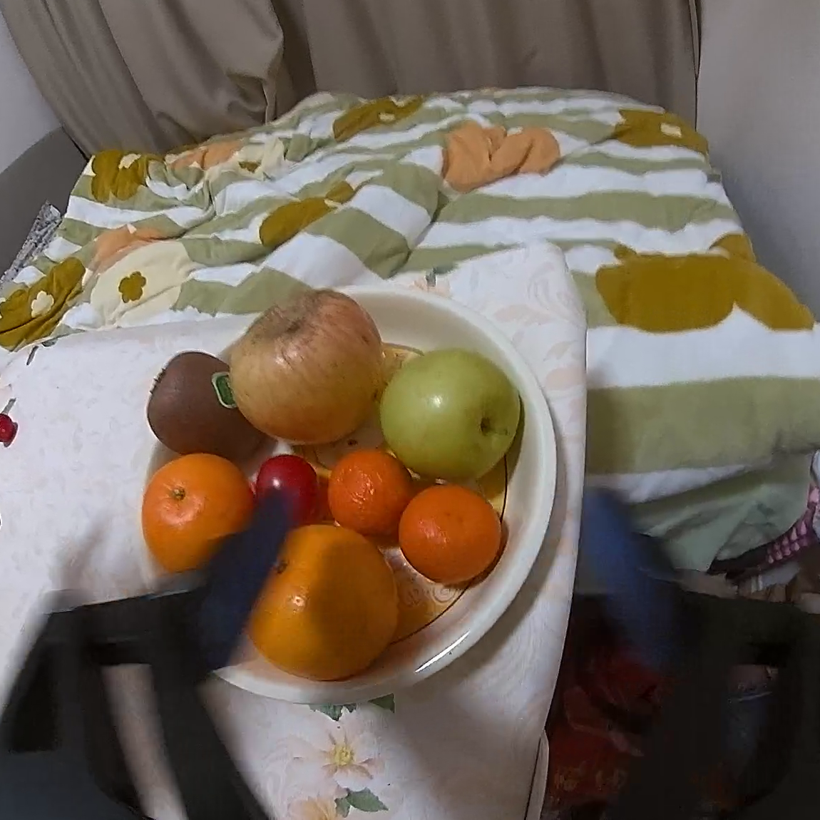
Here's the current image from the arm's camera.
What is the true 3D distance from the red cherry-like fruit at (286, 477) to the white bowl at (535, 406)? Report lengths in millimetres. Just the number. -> 105
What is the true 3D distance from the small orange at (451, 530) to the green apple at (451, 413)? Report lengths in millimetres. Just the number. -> 42
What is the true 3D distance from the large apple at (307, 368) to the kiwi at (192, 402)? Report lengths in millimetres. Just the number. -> 65
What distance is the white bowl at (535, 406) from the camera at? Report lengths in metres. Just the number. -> 0.170
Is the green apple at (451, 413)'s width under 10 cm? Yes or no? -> Yes
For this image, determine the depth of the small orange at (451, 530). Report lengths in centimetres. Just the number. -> 14.6
